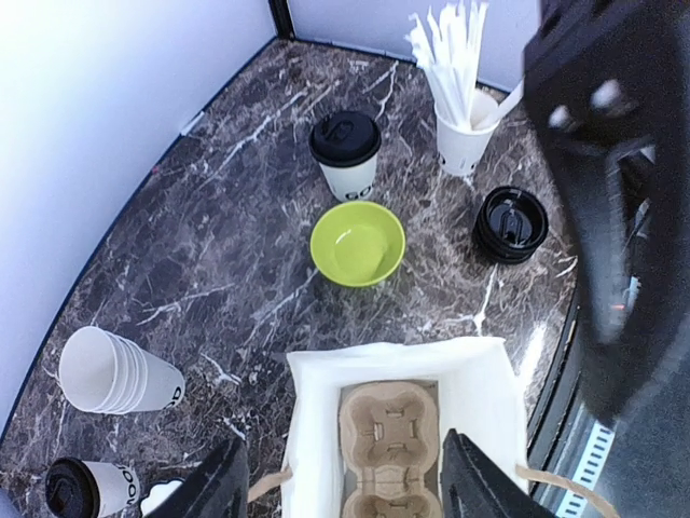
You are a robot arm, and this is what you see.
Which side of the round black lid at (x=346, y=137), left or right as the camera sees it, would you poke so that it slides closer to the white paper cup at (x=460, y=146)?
left
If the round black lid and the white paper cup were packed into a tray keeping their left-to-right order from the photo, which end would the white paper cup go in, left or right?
right
